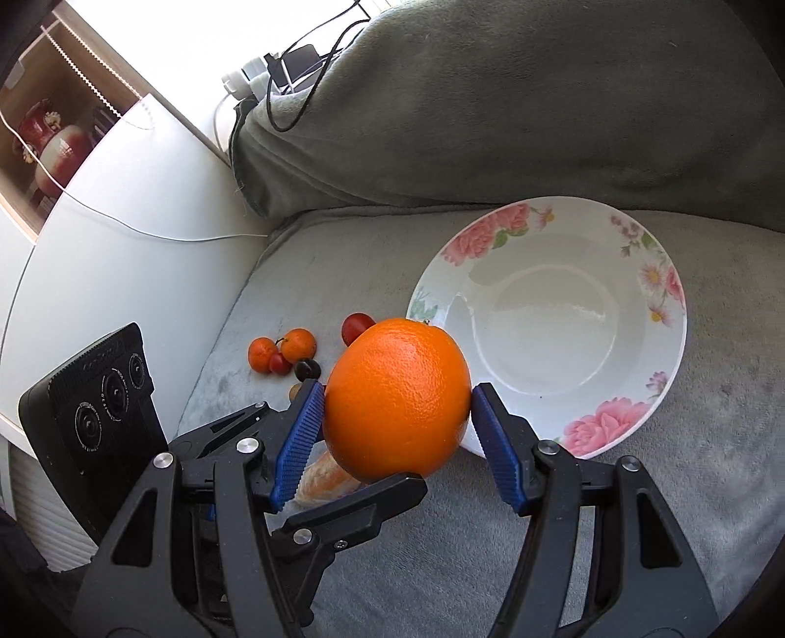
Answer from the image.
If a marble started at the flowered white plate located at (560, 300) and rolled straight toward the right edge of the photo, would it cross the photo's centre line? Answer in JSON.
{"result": "no"}
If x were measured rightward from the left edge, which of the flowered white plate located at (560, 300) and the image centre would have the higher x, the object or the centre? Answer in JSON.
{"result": "the object"}
